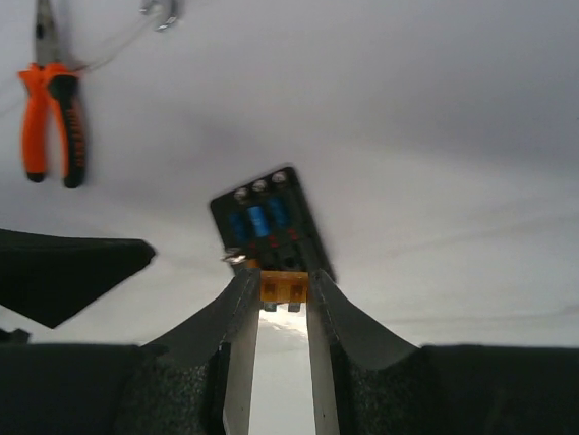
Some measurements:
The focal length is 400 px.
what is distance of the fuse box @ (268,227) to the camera 0.248 meters.
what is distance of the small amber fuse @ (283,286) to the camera 0.142 meters.
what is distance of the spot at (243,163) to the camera 0.276 meters.
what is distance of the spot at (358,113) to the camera 0.242 meters.
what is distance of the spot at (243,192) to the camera 0.267 meters.
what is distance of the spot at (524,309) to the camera 0.220 meters.
